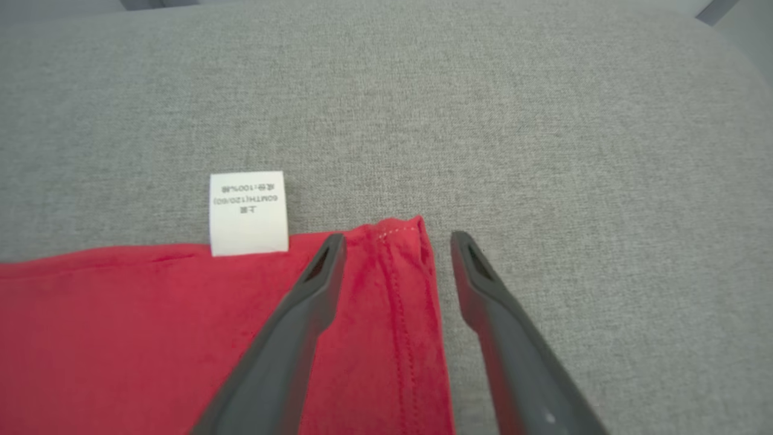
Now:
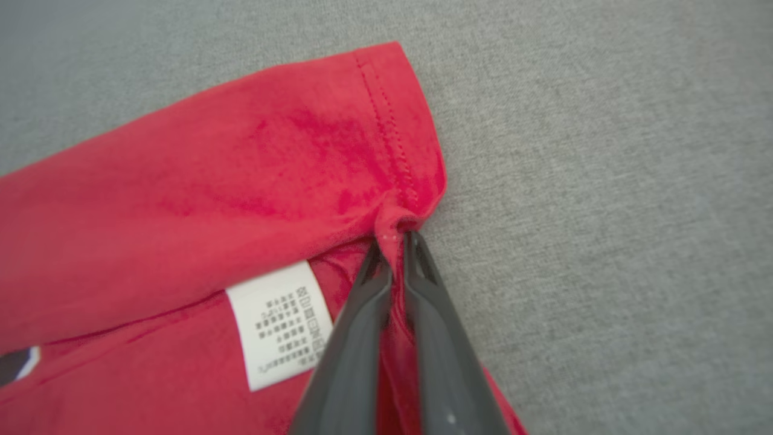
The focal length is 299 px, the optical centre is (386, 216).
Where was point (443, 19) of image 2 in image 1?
[509, 261]
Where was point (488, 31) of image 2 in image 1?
[552, 292]
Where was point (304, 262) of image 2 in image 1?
out of view
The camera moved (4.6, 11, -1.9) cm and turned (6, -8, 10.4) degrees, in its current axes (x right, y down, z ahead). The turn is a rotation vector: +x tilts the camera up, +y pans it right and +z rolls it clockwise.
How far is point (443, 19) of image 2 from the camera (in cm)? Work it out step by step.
In image 1: (509, 261)
Lens distortion: small
Corrected for the turn = (509, 261) rotated by (-6, 8, -10.4) degrees = (574, 269)
Parallax in y = 269 - 19 = 250 px
Pixels from centre = 269 - 216 = 53 px
Depth = (focal length · move down - pixels from centre · move ahead) / parallax = (299 · 11 - 53 · (-1.9)) / 250 = (3289 - (-100.7)) / 250 = 3389.7 / 250 = 13.6 cm
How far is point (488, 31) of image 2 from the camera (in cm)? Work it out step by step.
In image 1: (552, 292)
Lens distortion: small
Corrected for the turn = (552, 292) rotated by (-6, 8, -10.4) degrees = (634, 296)
Parallax in y = 296 - 31 = 265 px
Pixels from centre = 296 - 216 = 80 px
Depth = (focal length · move down - pixels from centre · move ahead) / parallax = (299 · 11 - 80 · (-1.9)) / 265 = (3289 - (-152)) / 265 = 3441 / 265 = 13.0 cm
